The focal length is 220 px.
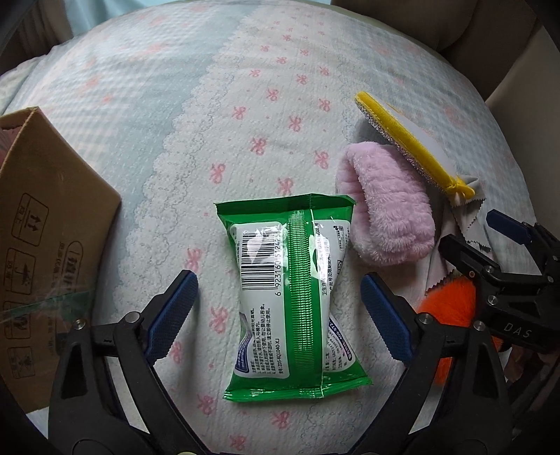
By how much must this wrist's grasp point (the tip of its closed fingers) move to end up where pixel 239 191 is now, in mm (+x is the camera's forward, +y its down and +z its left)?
(9, -49, 26)

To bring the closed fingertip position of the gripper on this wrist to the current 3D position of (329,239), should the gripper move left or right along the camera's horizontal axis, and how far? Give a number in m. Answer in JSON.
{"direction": "right", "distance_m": 0.022}

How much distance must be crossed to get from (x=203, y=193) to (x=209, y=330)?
8.8cm

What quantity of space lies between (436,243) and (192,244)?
17.7 centimetres

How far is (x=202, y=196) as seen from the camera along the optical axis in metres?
0.136

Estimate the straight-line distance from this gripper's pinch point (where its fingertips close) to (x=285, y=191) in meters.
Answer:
0.051

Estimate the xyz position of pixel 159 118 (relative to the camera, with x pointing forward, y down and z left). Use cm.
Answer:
(15.6, -8.6, 10.8)

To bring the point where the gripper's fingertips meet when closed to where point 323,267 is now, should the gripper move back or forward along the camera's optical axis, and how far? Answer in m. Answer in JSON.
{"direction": "back", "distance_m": 0.044}

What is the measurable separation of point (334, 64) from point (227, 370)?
30.1 cm

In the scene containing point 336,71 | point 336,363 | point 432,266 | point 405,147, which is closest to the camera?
point 336,363

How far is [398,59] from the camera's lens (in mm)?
241

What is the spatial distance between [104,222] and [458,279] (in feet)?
0.796

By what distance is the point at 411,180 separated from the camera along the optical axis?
0.110m

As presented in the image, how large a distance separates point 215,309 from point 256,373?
0.047 m

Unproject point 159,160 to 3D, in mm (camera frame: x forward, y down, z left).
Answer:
(143, -41, 93)

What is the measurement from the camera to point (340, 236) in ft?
0.319

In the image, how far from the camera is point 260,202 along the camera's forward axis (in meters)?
0.108

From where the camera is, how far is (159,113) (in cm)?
15.8

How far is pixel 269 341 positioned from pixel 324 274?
0.036 metres

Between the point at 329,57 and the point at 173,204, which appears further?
the point at 329,57

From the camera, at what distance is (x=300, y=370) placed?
0.076m

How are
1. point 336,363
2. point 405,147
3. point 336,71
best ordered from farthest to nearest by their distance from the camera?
point 336,71 → point 405,147 → point 336,363

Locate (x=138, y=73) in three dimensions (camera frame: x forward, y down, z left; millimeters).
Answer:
(178, -172, 174)

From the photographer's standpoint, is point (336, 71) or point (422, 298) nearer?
point (422, 298)

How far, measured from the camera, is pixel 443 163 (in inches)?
4.54

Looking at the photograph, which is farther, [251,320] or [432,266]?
[432,266]

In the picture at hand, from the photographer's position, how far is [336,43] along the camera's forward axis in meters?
0.227
